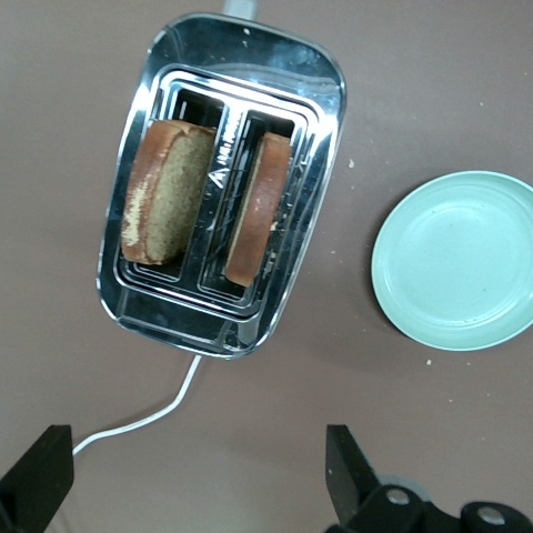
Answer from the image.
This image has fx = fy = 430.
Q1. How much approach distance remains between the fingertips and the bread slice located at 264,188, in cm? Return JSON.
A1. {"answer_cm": 11.2}

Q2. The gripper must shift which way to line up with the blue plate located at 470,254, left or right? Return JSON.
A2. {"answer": "right"}

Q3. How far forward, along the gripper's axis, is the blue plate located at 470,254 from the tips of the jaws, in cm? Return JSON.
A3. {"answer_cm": 31.6}

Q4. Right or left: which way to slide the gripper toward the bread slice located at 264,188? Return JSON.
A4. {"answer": "right"}

